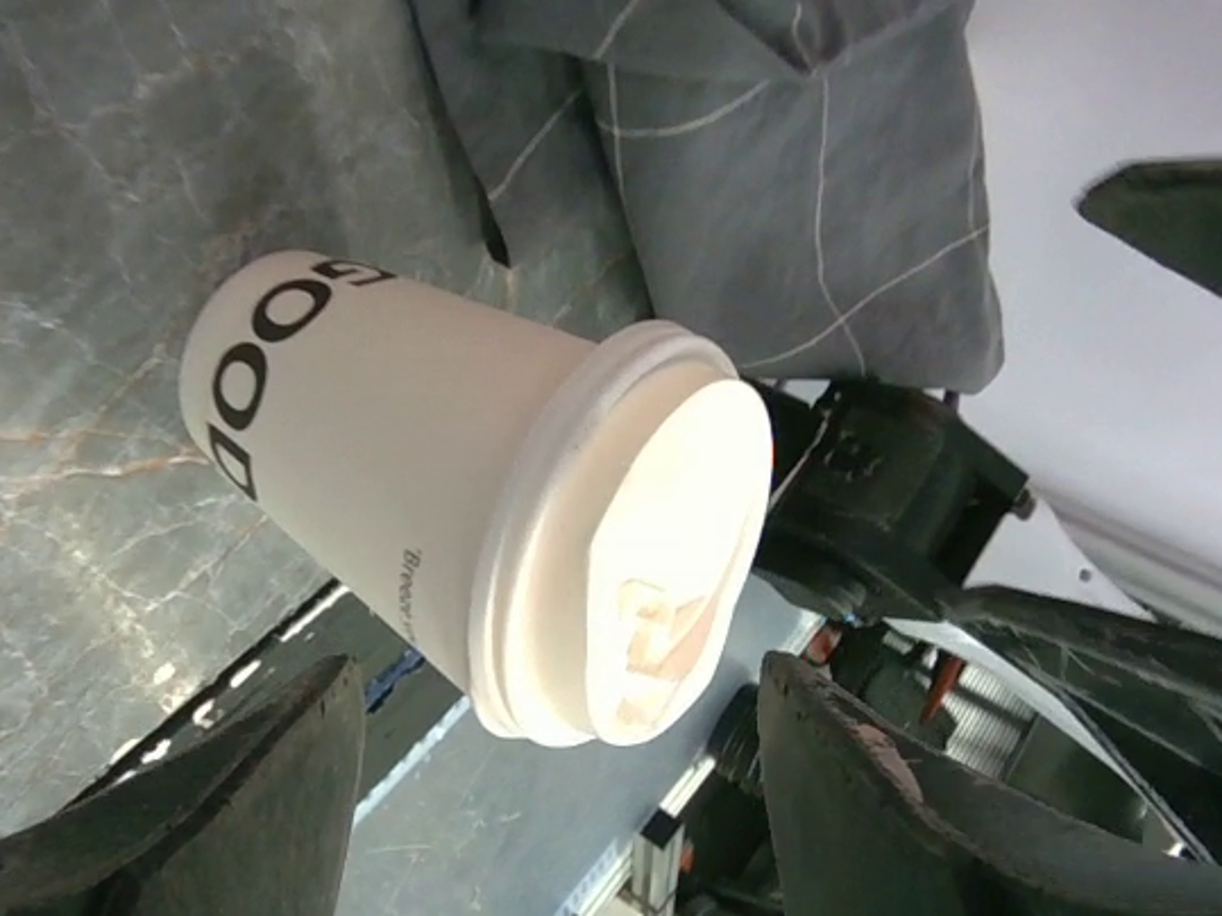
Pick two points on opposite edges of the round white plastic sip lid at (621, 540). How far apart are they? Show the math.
Physical size ~ 8.4 cm
Edges: (557, 743), (687, 333)
Apparent size = sqrt((687 - 557)**2 + (743 - 333)**2) = 430 px
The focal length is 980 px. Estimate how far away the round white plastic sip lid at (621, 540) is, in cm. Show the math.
Depth = focal length * physical size / apparent size = 980 * 8.4 / 430 = 19.1 cm
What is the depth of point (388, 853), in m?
0.443
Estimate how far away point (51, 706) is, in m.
0.248
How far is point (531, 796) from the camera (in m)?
0.560
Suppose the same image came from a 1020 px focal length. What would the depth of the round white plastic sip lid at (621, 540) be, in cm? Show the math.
Depth = focal length * physical size / apparent size = 1020 * 8.4 / 430 = 19.9 cm
